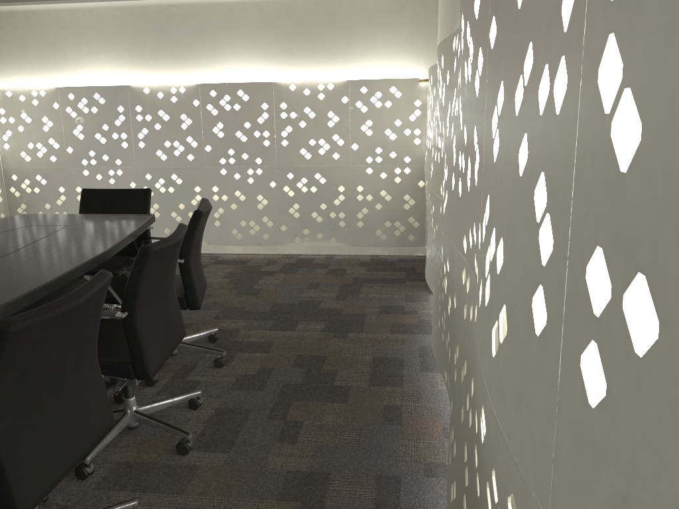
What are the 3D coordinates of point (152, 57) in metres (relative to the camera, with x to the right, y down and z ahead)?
(-1.52, -1.60, 4.78)

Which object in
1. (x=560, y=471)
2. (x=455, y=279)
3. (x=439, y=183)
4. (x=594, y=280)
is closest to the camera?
(x=560, y=471)

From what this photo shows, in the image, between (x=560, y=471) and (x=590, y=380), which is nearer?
(x=560, y=471)

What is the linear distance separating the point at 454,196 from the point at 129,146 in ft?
12.5

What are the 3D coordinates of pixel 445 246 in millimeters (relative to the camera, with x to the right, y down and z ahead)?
(336, -26, 1859)

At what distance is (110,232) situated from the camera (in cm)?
258

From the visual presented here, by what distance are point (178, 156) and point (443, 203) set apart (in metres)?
3.32

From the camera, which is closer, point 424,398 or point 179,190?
point 424,398

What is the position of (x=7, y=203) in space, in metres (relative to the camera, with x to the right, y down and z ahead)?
(-2.86, -0.44, 5.07)

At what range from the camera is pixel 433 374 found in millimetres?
2642

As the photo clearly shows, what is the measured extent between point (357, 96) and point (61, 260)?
117 inches

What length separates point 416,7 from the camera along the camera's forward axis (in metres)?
4.46

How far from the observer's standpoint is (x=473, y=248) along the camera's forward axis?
1383 millimetres

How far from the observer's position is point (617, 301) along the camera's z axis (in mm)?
384

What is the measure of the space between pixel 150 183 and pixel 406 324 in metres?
2.69

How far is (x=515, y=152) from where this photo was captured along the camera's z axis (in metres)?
0.74

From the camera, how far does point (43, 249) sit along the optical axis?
2.25 metres

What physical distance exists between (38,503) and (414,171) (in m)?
3.75

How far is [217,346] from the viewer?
3.00 metres

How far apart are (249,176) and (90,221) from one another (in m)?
2.02

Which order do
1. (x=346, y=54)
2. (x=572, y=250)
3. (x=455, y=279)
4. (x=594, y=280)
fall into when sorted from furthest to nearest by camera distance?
(x=346, y=54) > (x=455, y=279) > (x=594, y=280) > (x=572, y=250)

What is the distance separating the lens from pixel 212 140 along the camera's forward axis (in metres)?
4.74

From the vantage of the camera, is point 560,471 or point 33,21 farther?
point 33,21
